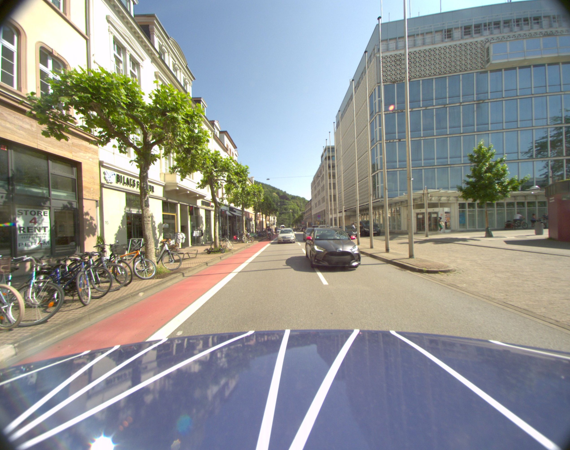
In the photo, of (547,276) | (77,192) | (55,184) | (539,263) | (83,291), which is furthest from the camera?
(55,184)

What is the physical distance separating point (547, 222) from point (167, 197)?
25697 mm

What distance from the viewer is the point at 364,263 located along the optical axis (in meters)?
8.75

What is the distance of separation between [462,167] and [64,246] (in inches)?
1565

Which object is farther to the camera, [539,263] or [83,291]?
[539,263]

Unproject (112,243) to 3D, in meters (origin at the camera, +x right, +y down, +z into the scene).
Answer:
(-8.91, 0.94, 10.70)

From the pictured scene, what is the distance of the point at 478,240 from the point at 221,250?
58.7ft

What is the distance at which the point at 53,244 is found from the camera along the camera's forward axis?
8308mm

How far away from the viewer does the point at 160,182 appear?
50.4 ft

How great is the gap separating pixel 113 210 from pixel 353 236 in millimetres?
19075

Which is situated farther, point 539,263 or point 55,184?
point 55,184

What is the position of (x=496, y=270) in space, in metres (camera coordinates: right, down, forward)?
(6.93, 1.51, 6.55)

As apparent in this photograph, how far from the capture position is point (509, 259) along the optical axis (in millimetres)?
8100

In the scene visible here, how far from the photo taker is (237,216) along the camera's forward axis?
1468 inches

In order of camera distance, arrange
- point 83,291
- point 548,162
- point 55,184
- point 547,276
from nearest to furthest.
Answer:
point 83,291
point 547,276
point 55,184
point 548,162

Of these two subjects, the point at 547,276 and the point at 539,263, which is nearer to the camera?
the point at 547,276

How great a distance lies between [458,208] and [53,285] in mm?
30201

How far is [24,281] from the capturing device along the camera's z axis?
10.7ft

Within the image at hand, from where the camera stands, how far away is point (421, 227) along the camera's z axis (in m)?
23.0

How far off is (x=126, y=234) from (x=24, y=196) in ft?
15.0

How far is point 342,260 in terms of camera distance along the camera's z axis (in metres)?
7.24

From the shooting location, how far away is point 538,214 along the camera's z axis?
82.2ft

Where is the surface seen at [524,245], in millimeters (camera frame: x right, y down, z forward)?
(13237, 1122, 11020)
